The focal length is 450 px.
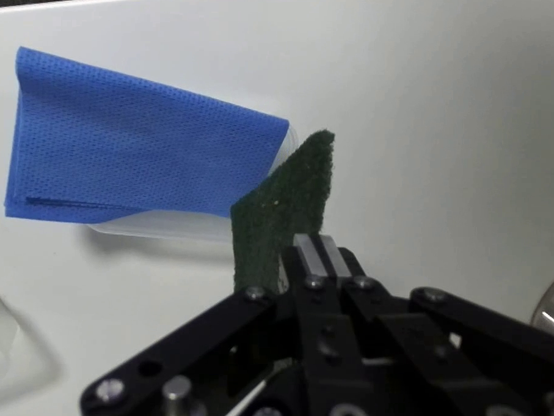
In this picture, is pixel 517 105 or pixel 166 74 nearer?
pixel 166 74

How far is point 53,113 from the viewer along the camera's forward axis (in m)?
0.301

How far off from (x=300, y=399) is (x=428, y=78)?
14.73 inches

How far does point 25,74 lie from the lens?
0.272 m

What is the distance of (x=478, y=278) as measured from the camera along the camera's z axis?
514 mm

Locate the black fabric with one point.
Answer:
(283,213)

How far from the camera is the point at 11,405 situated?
484mm

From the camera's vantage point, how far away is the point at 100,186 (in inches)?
13.05

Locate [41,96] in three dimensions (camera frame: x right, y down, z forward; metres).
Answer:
(-0.159, -0.075, 0.289)

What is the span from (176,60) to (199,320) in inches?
11.96

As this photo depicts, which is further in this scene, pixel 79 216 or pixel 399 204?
pixel 399 204

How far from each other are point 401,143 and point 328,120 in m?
0.075

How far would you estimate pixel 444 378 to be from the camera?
0.296ft

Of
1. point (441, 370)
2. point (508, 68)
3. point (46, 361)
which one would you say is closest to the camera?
point (441, 370)

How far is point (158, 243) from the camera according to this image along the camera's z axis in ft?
1.405

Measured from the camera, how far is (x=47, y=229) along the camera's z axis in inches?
16.00

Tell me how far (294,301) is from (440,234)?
1.289 feet

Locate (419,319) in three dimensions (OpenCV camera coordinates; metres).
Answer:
(0.034, 0.026, 0.109)
